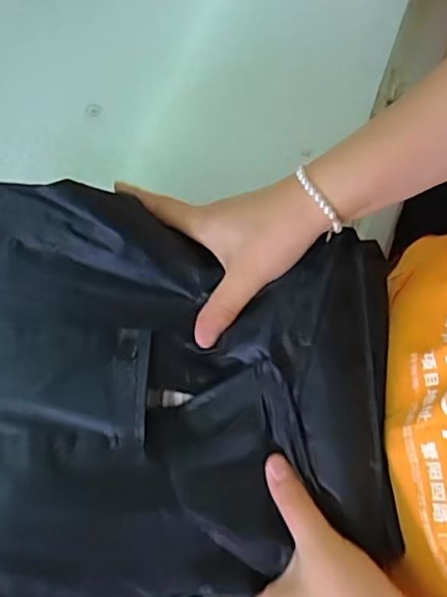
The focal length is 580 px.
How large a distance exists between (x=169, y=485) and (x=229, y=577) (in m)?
0.062

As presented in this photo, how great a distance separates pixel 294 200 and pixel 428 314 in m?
0.111

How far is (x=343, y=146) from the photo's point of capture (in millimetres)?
350

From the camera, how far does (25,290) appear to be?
362mm

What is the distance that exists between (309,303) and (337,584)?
150 mm

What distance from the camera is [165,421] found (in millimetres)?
366

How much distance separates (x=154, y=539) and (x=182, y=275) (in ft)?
0.498

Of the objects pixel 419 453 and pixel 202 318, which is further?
pixel 202 318

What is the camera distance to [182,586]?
0.351 meters

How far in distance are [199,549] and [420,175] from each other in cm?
25.3

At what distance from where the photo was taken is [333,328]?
36.1 centimetres

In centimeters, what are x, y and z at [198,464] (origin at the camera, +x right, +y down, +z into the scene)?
(-1.5, 9.6, 35.6)

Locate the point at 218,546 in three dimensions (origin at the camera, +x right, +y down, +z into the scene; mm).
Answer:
(-3, 139, 349)

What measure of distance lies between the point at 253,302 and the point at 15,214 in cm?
16.0

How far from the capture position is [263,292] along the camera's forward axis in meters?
0.365

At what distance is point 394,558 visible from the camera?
35.8 centimetres

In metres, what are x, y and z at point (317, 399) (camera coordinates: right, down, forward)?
(0.056, 0.058, 0.352)

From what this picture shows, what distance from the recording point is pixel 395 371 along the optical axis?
370 mm

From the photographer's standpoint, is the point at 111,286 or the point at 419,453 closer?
the point at 419,453

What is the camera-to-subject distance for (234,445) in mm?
359
